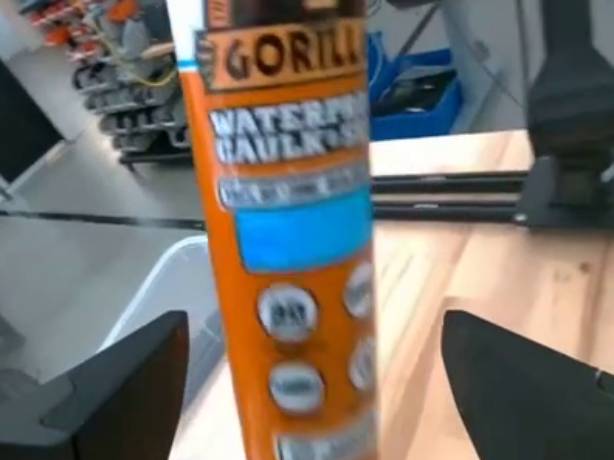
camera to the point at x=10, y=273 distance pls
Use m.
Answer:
3.29
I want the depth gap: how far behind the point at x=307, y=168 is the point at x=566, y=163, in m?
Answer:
0.41
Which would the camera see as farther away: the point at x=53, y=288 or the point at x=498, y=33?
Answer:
point at x=53, y=288
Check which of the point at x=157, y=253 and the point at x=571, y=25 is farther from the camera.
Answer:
point at x=157, y=253
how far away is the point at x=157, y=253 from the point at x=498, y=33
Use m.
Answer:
1.95
